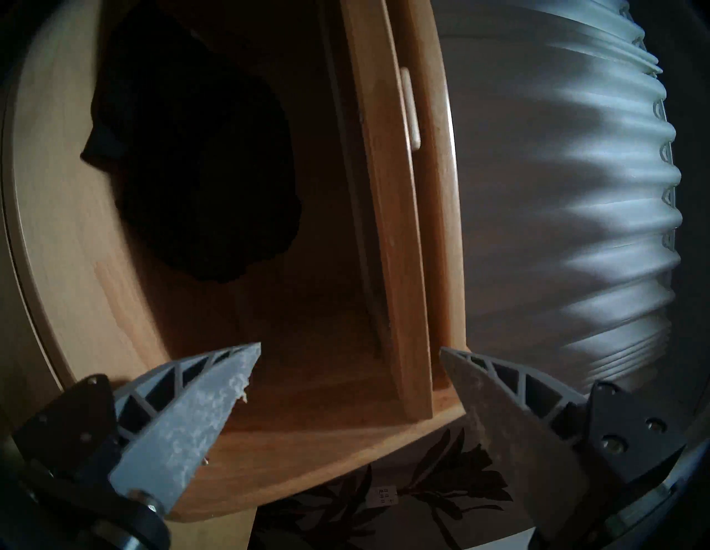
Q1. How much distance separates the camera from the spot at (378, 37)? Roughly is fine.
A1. approximately 0.10 m

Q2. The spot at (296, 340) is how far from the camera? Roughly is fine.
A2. approximately 0.30 m

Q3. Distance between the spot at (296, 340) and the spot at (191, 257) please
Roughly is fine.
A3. approximately 0.17 m

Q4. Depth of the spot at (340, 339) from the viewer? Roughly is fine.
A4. approximately 0.29 m

